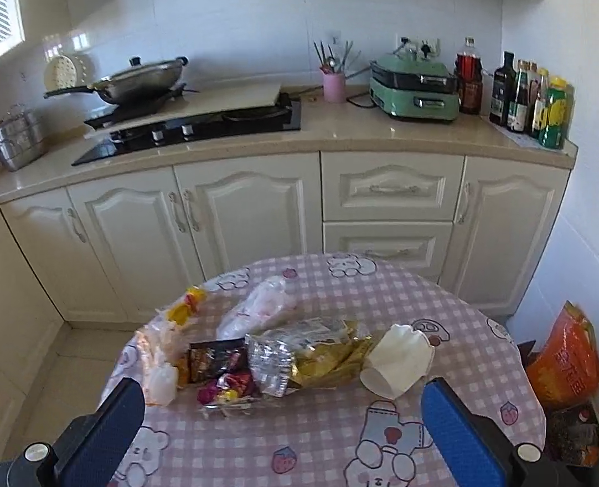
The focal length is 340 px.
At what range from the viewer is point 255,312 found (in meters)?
0.424

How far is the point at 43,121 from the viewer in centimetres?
121.5

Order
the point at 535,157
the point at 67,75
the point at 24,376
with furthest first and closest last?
the point at 67,75
the point at 24,376
the point at 535,157

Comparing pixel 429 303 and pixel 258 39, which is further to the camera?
pixel 258 39

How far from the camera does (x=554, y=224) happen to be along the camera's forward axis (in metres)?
0.939

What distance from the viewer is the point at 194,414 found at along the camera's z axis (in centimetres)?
35.4

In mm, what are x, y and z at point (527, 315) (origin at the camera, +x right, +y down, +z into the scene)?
(895, 249, 1093)

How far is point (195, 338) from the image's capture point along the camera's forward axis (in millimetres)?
451

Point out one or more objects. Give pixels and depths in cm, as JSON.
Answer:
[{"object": "black wrapper", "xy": [213, 359], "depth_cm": 40.1}, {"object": "orange bag", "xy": [565, 361], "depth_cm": 74.7}, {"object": "wok", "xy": [138, 76], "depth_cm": 93.5}, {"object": "hob", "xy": [194, 132], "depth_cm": 95.3}, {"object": "crushed white paper cup", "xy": [399, 359], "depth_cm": 35.0}, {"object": "silver foil bag", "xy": [274, 361], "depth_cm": 33.4}]

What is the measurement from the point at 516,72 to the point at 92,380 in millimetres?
1965

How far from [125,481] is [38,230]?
1.125m

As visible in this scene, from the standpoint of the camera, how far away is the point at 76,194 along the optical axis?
93.3cm

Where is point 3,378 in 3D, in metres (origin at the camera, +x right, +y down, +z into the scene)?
(-1.134, 0.474, 0.855)

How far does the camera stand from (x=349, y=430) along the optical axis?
333 millimetres

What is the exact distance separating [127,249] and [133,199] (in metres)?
0.211

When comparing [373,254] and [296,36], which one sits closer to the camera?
[373,254]

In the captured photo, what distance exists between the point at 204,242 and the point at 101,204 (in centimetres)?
36.8

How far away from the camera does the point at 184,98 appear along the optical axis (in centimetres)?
112.9
